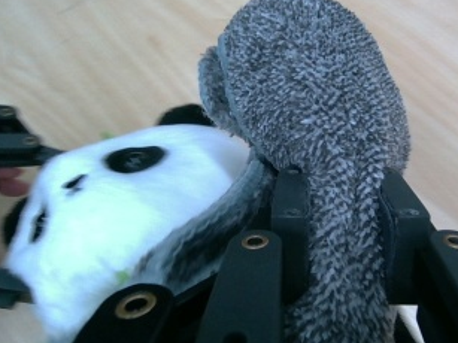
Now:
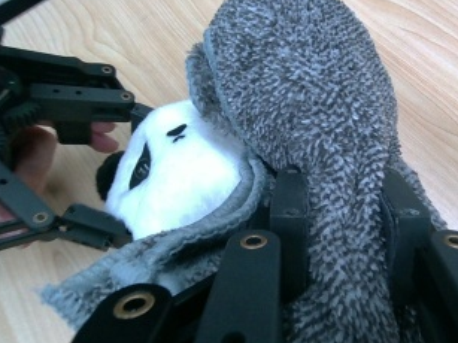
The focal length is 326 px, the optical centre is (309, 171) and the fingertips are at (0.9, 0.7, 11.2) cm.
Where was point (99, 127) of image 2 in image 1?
[3, 173]
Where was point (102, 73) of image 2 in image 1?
[0, 117]
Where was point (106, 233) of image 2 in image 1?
[8, 291]
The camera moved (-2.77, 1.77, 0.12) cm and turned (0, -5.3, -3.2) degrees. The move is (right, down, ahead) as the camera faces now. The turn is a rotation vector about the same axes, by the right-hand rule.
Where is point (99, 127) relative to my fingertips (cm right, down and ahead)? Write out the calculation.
Match in image 1: (3, 173)
Lens distortion: small
With the camera's turn undone = (3, 173) rotated by (0, 5.3, 3.2) degrees = (56, 158)
Parallax in x = 56 − 99 = -43 px
Pixels from centre = 56 − 309 = -253 px
Depth = (focal length × move right − pixels from centre × move ahead) / parallax = (326 × (-2.77) − (-253) × 0.12) / (-43) = (-903.02 − (-30.36)) / (-43) = -872.66 / (-43) = 20.3 cm
Right of the camera ≈ -13.3 cm
Down from the camera ≈ -2.8 cm
From the fingertips = (right, down, depth) − fingertips = (-13.3, -2.8, 20.3) − (0.9, 0.7, 11.2) = (-14.2, -3.5, 9.1) cm
Between the fingers? no
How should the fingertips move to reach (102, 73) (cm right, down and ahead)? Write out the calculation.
Match in image 1: (0, 117)
Lens distortion: small
With the camera's turn undone = (0, 117) rotated by (0, 5.3, 3.2) degrees = (56, 106)
Parallax in x = 56 − 102 = -46 px
Pixels from centre = 56 − 309 = -253 px
Depth = (focal length × move right − pixels from centre × move ahead) / parallax = (326 × (-2.77) − (-253) × 0.12) / (-46) = (-903.02 − (-30.36)) / (-46) = -872.66 / (-46) = 19.0 cm
Right of the camera ≈ -12.2 cm
Down from the camera ≈ -5.8 cm
From the fingertips = (right, down, depth) − fingertips = (-12.2, -5.8, 19.0) − (0.9, 0.7, 11.2) = (-13.1, -6.5, 7.8) cm
Between the fingers? no
